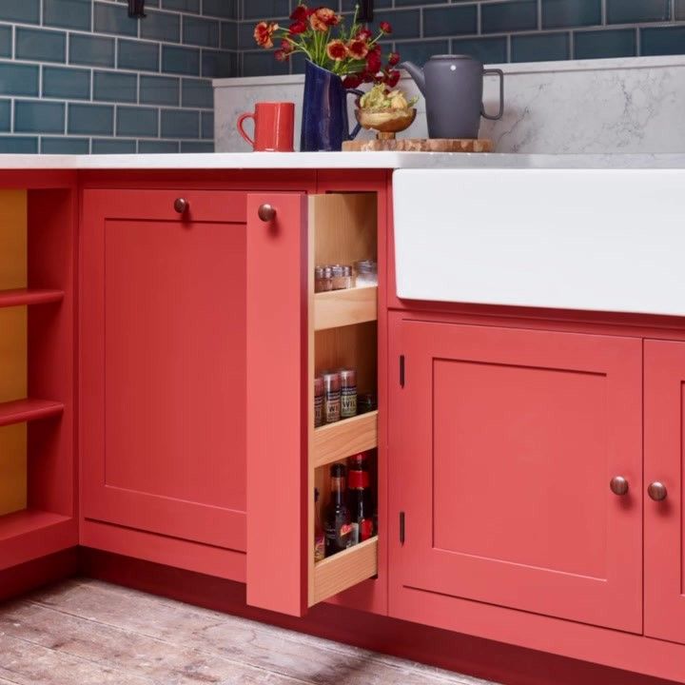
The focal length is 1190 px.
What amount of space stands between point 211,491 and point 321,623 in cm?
37

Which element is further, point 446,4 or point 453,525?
point 446,4

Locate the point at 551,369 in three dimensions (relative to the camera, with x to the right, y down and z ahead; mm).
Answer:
(369, 48, 2096)

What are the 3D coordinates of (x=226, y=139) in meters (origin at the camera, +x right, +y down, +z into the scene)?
(-0.34, -0.60, 3.49)

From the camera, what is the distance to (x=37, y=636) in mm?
2508

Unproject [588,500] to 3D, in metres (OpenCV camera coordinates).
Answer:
(0.43, 0.28, 2.08)

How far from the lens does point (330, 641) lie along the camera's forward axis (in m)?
2.49

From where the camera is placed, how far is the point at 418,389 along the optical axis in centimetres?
226

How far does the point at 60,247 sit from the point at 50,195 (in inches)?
4.9

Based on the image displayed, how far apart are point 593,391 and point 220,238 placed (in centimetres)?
88

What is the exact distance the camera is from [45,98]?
3.00m

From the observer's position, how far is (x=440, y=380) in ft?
7.32

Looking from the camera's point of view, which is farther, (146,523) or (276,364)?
(146,523)

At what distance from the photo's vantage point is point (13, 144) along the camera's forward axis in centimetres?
294

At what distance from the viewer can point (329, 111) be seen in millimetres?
2805

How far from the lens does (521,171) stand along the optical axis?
204cm

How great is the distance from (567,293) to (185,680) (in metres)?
1.03

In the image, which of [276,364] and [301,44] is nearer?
[276,364]

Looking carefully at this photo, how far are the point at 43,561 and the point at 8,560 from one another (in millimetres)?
168

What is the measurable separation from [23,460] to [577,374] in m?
1.45

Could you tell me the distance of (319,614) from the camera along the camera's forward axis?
251cm
